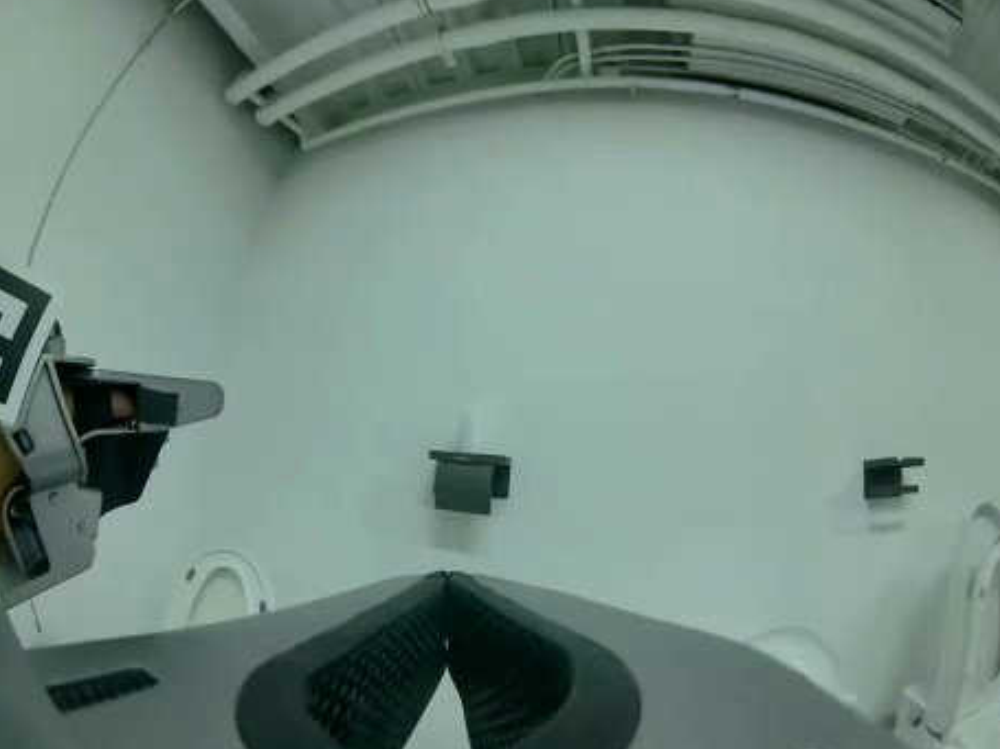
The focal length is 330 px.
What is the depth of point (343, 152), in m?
1.27
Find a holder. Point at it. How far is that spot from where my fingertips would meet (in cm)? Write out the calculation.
Where the fingertips would meet: at (432, 575), depth ≈ 10.7 cm
Holder: at (467, 477), depth ≈ 72.5 cm
Forward = object depth − fingertip depth = 72.5 − 10.7 = 61.8 cm
Right of the fingertips ≈ 3.7 cm
Down from the fingertips ≈ 7.5 cm
Total distance = √(forward² + right² + down²) = √(61.8² + 3.7² + 7.5²) = 62.4 cm
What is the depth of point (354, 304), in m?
1.04
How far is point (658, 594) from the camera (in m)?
0.64
